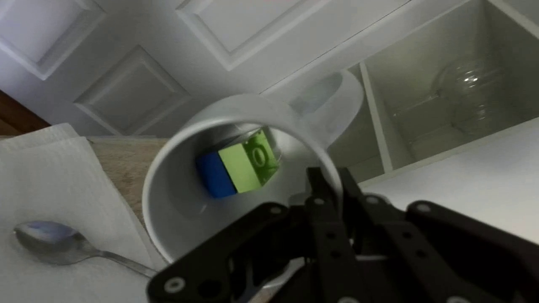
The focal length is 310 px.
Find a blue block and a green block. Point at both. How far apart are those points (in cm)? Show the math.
Blue block: at (210, 166), depth ~ 20.3 cm
Green block: at (247, 158), depth ~ 19.6 cm
Offset across the image ~ 2.5 cm
Depth offset = 20.3 - 19.6 = 0.7 cm
Straight-line distance = sqrt(offset across the image**2 + depth offset**2) = sqrt(2.5**2 + 0.7**2) = 2.6 cm
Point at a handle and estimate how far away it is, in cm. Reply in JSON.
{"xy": [135, 266], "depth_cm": 25.9}
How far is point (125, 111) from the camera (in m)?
1.06
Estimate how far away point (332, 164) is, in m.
0.14
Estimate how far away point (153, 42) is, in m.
0.88
